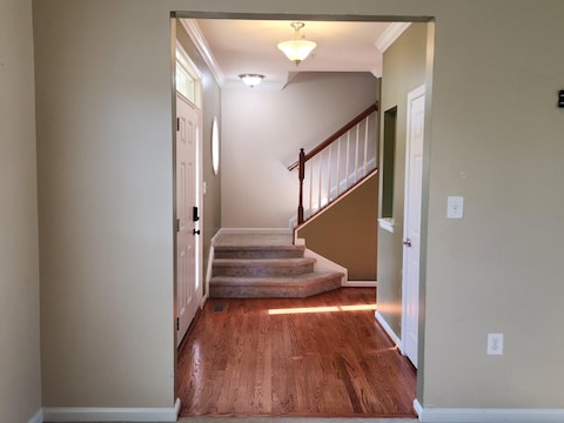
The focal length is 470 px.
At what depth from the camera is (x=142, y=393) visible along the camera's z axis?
2.62 metres

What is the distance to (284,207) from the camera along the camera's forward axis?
23.5 ft

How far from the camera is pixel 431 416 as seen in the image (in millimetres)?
2644

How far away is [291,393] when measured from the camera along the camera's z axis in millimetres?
3007

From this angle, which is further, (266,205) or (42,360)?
(266,205)

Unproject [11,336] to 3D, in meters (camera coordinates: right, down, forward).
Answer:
(-1.31, 0.61, 2.28)

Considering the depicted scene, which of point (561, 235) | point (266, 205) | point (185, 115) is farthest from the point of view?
point (266, 205)

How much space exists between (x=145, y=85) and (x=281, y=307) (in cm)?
314

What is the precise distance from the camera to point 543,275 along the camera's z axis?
103 inches

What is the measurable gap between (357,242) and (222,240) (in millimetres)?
1814

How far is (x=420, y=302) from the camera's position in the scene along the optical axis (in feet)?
8.91

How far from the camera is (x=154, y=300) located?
2.59 m

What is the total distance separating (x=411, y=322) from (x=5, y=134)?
2.86 meters

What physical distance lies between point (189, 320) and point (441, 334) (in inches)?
96.0

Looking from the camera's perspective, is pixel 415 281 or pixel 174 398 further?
pixel 415 281

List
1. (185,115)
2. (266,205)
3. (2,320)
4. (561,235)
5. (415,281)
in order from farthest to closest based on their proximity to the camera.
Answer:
(266,205)
(185,115)
(415,281)
(561,235)
(2,320)

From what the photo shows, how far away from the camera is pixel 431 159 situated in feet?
8.42

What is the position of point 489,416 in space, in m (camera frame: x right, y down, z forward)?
(1.18, 1.16, 2.64)

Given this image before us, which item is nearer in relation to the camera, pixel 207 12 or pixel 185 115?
pixel 207 12

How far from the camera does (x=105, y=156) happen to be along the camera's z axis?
2546 millimetres

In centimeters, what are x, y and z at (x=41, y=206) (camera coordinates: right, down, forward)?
(-130, -3, 255)

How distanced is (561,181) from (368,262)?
3.52 m

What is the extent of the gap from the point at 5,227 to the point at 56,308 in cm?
58
